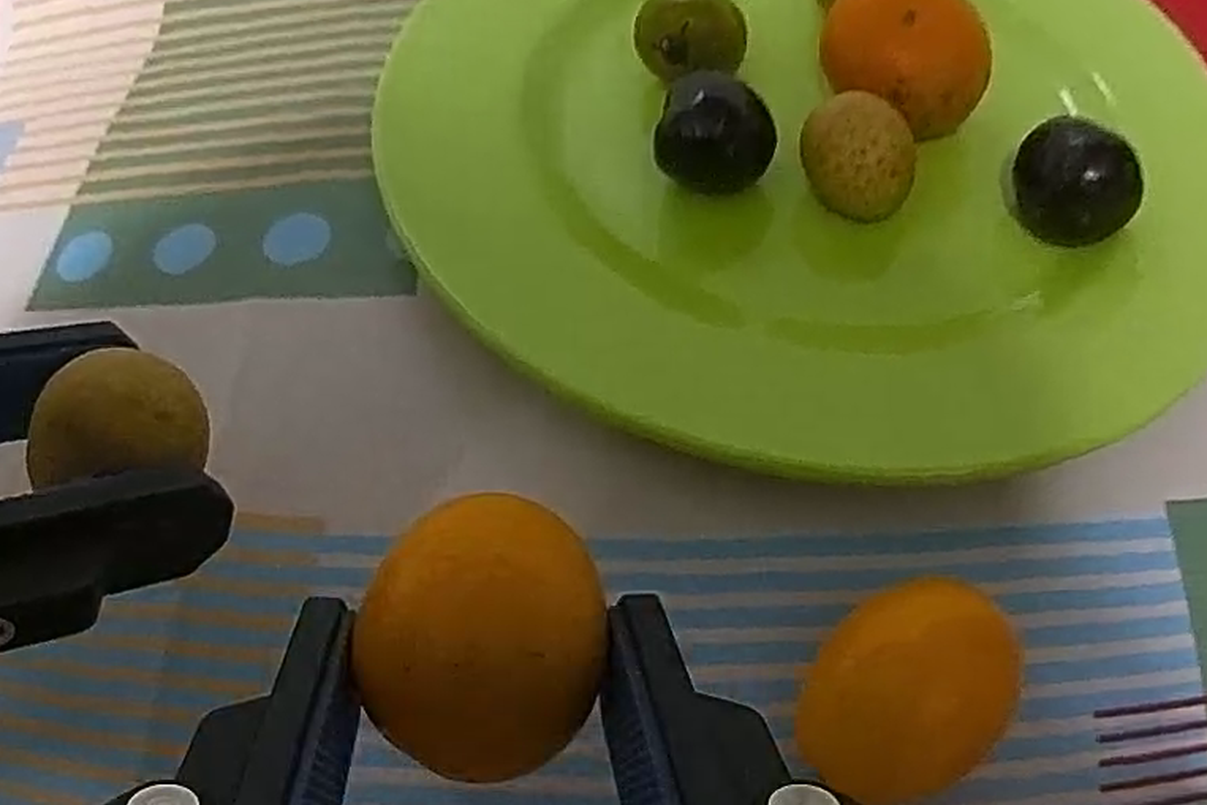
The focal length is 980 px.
1. To put the bigger orange at (x=478, y=641) on the opposite side of the smaller orange at (x=900, y=34) in the camera's view, should it be moved left or right?
right
2. In photo terms, if a rope tied to the smaller orange at (x=900, y=34) is pulled leftwards, does the smaller orange at (x=900, y=34) move away from the centre or toward the centre?
toward the centre
3. If you pan a magnifier downward starting at the photo's top edge, which of the smaller orange at (x=900, y=34) or the bigger orange at (x=478, y=641) does it pass over first?
the smaller orange
4. If you rotated this photo by 180 degrees, would the bigger orange at (x=478, y=641) be the higher of the two, compared with the smaller orange at (x=900, y=34)?
yes
